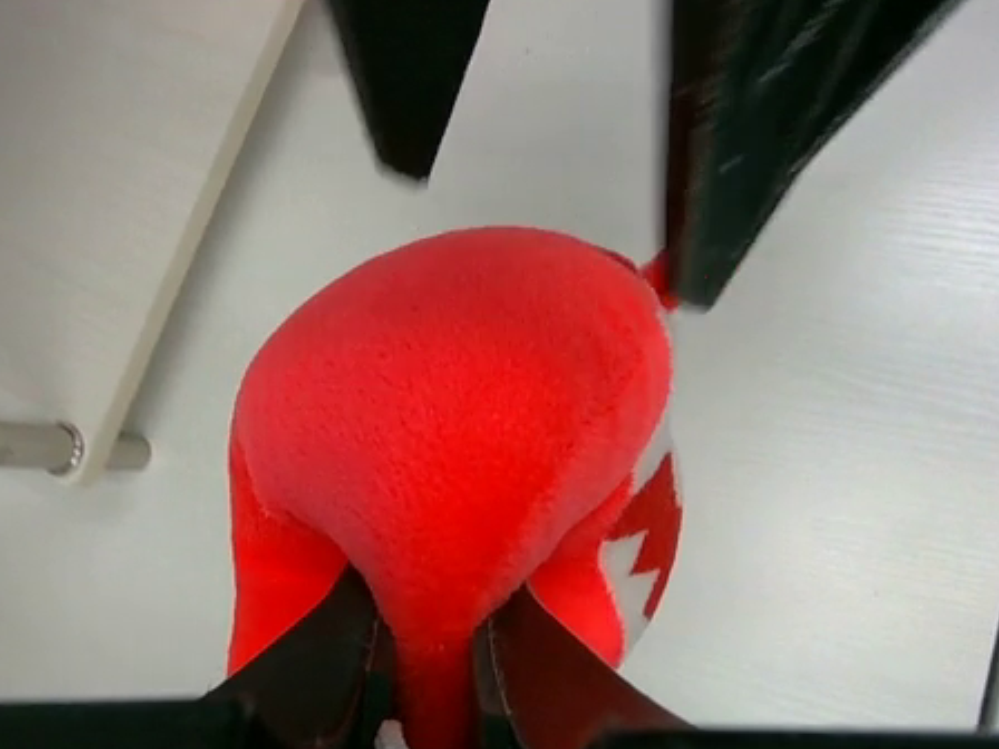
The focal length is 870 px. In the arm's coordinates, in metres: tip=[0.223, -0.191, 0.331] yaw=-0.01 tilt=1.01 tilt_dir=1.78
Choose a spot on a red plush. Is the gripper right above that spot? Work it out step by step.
Red plush: pixel (447, 426)
Spot straight below the gripper: (646, 534)
Offset right in the picture ≈ 0.016 m (as if seen from straight overhead; perspective puts the point's pixel left of the landing spot)
Offset up in the picture ≈ 0.017 m
Picture right, in the arm's axes = (cos(yaw), sin(yaw)) = (cos(-0.01), sin(-0.01)) = (1.000, -0.010)
Picture up, in the arm's axes = (-sin(yaw), cos(yaw)) = (0.010, 1.000)
Move = offset right × picture right + offset up × picture up = 0.016 × (1.000, -0.010) + 0.017 × (0.010, 1.000) = (0.016, 0.017) m
Goal = tip + move = (0.223, -0.191) + (0.016, 0.017) = (0.239, -0.174) m
Distance to move = √(0.016² + 0.017²) = 0.023 m
Lined up (within 0.02 m)? 0.023 ≥ 0.02, so no
